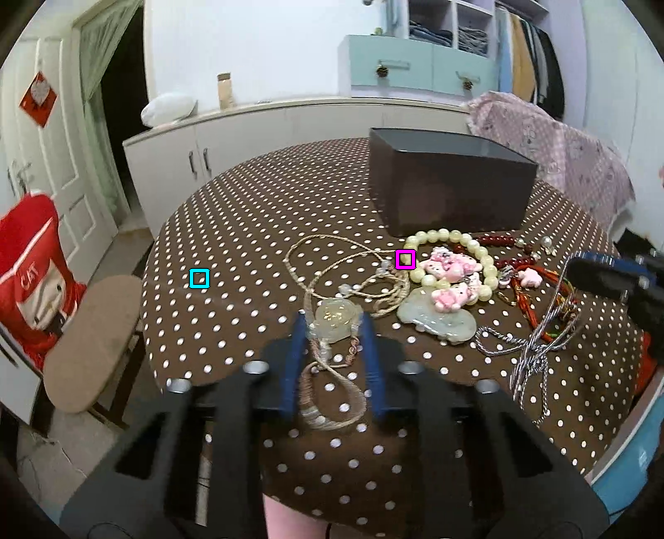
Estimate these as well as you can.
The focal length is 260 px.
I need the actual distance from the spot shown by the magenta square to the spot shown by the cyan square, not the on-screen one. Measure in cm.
around 13.8 centimetres

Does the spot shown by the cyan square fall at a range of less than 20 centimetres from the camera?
yep

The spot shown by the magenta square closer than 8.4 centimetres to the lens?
nope

